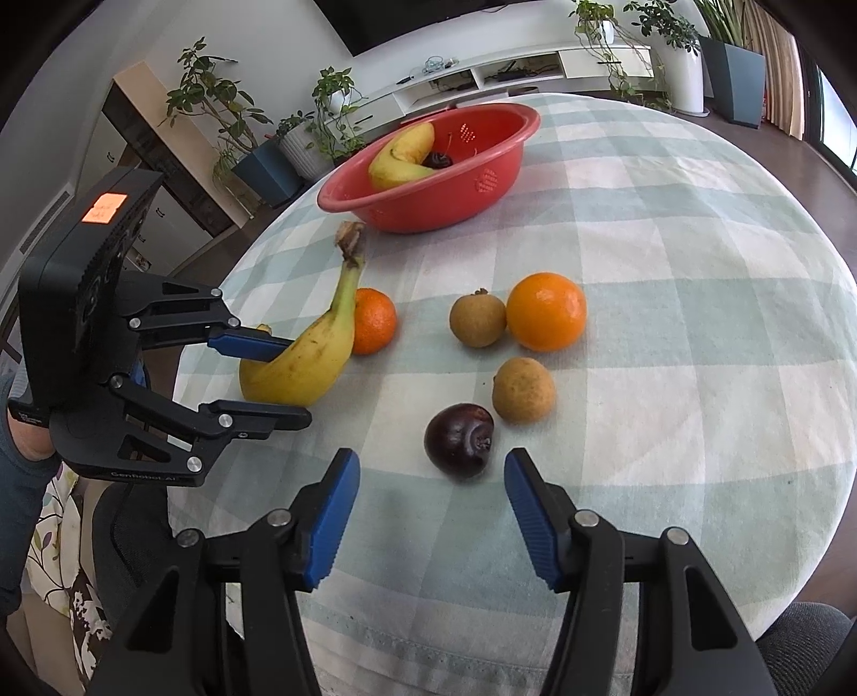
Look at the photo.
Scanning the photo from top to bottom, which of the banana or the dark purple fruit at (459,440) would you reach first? the banana
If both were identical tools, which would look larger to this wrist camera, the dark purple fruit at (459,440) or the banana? the dark purple fruit
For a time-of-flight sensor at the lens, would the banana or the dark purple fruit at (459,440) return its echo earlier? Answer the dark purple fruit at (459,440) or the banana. the dark purple fruit
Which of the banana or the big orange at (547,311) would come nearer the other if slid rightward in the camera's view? the banana
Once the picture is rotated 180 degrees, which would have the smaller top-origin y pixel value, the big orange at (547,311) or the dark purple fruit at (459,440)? the dark purple fruit
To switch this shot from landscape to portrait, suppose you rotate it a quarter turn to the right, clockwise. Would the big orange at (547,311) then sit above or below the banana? below
